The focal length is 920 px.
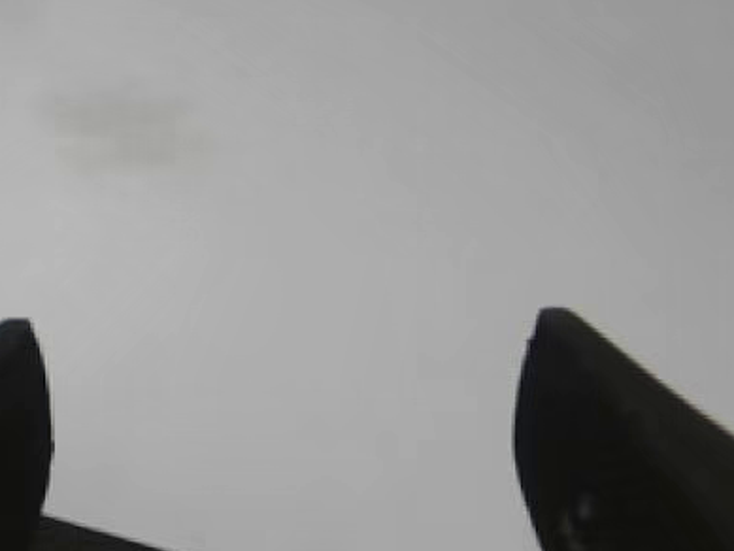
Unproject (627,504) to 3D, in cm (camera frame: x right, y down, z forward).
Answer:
(2.5, 2.2, 9.4)

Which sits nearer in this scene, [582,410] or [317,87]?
[582,410]

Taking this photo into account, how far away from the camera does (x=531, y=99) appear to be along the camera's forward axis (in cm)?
36.9

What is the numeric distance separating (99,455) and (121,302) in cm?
5.2

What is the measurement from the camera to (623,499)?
0.308 feet

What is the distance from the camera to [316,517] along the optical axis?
31.2 cm

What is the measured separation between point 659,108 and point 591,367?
0.975 ft

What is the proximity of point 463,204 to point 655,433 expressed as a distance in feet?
0.862

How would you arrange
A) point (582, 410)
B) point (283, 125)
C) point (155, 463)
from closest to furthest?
1. point (582, 410)
2. point (155, 463)
3. point (283, 125)

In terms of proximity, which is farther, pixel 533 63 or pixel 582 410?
pixel 533 63

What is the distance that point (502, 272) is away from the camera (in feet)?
1.136

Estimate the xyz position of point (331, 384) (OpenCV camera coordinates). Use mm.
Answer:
(-13, 37, 325)

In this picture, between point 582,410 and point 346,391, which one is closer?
point 582,410

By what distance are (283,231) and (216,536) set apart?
0.350 ft

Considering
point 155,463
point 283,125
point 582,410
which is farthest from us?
point 283,125

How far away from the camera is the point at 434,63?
0.367 metres

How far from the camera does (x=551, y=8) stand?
1.256ft

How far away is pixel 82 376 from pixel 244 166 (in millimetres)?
95

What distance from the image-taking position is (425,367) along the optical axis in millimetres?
332

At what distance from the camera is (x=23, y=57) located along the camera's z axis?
13.47 inches

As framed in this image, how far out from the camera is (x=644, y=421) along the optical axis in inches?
3.69

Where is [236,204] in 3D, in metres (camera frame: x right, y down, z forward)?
(-0.048, -0.026, 0.338)

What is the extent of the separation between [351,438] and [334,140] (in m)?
0.111
